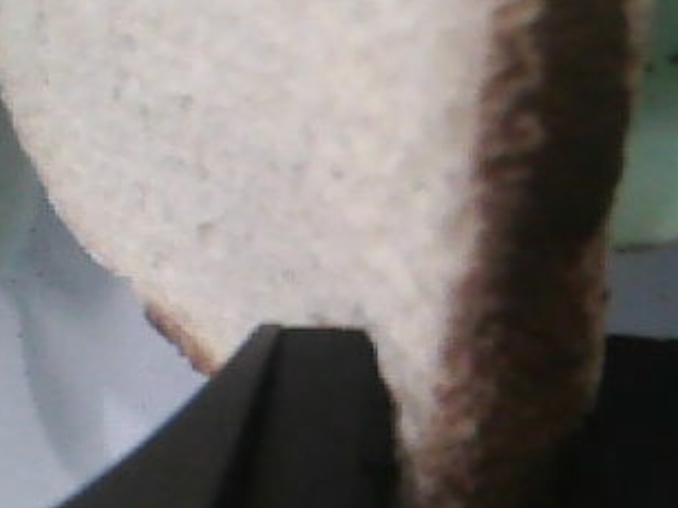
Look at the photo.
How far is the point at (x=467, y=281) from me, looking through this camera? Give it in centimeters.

8.3 centimeters

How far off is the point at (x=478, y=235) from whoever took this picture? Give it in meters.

0.081 meters

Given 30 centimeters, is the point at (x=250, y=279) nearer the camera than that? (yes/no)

yes

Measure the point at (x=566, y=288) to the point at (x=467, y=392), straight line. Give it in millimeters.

12 millimeters

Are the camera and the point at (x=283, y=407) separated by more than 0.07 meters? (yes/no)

yes

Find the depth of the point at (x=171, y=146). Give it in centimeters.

13.1 centimeters

